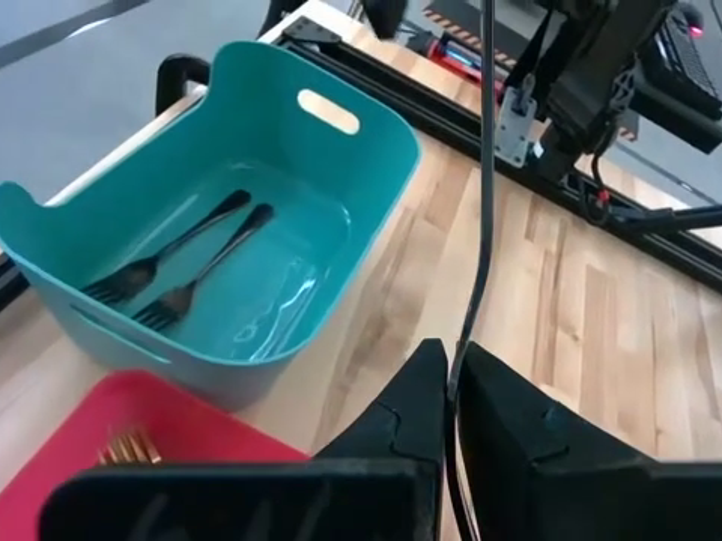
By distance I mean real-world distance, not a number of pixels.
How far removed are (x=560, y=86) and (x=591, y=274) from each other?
0.23m

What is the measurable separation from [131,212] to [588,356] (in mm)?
443

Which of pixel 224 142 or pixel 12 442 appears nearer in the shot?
pixel 12 442

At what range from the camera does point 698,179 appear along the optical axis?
8.583 ft

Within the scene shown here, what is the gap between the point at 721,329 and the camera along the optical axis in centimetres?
58.1

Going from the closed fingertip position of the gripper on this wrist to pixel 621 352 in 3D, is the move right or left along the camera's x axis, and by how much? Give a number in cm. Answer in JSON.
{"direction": "right", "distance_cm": 26.4}

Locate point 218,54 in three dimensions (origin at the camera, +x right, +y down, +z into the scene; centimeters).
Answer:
(-11.3, -17.3, 40.2)

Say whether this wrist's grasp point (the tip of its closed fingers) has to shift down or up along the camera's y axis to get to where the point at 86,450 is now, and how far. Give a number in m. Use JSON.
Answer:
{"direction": "down", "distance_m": 0.081}

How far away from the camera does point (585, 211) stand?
24.33 inches

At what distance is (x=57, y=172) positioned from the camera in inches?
56.69

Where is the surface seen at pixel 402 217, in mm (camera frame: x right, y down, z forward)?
(45, -57, 522)

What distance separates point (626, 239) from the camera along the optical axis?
0.62 m

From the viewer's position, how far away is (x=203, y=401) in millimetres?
283

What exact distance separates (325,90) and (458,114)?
0.28 m

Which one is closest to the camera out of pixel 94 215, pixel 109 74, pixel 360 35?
pixel 94 215

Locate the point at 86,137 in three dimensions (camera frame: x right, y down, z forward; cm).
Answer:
(-82.3, -40.1, 154.5)

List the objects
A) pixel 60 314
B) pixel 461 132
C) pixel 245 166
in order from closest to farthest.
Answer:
pixel 60 314 < pixel 245 166 < pixel 461 132

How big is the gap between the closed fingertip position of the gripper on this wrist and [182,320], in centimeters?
31.0

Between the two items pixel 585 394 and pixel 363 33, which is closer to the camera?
pixel 585 394

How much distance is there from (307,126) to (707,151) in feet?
2.70

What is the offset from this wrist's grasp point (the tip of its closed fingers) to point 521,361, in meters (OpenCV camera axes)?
(0.134, 0.067, 0.347)

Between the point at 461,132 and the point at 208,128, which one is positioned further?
the point at 461,132

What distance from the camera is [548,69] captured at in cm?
74.5

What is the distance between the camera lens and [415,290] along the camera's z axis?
0.47 m

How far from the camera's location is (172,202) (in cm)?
42.5

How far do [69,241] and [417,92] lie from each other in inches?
18.11

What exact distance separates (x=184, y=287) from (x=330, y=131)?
0.18m
